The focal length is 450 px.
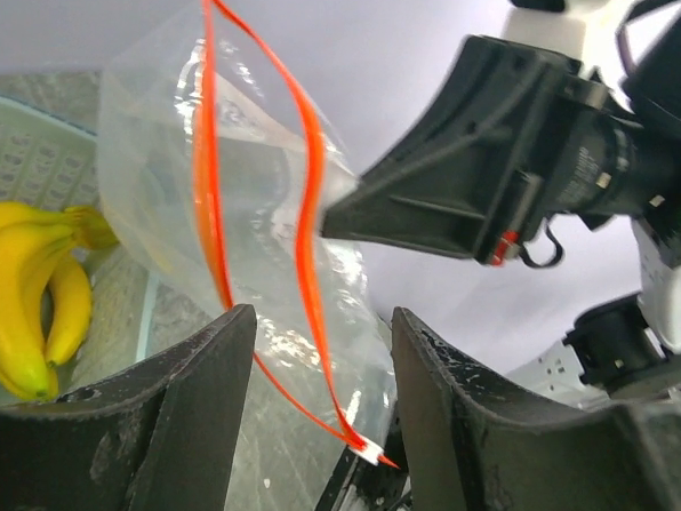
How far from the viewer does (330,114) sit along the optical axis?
2.703 feet

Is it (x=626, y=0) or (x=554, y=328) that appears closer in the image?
(x=626, y=0)

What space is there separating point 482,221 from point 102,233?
1.264 feet

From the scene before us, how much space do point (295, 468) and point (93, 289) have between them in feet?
1.09

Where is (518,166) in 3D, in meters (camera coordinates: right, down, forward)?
(0.083, -0.042, 0.208)

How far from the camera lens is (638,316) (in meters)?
0.47

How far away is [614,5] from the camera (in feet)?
0.67

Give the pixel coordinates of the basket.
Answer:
(33, 154)

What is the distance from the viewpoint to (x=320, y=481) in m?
0.59

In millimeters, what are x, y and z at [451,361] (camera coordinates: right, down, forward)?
(25, 24, 101)

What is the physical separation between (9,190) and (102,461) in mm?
485

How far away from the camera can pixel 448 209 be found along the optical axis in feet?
0.72

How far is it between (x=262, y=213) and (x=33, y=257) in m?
0.30

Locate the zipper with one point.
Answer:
(309, 236)

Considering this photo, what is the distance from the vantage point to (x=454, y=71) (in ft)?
0.73

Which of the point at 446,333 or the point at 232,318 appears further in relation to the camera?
the point at 446,333

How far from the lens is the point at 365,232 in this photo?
21.7 cm

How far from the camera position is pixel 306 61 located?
803 millimetres

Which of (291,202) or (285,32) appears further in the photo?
(285,32)
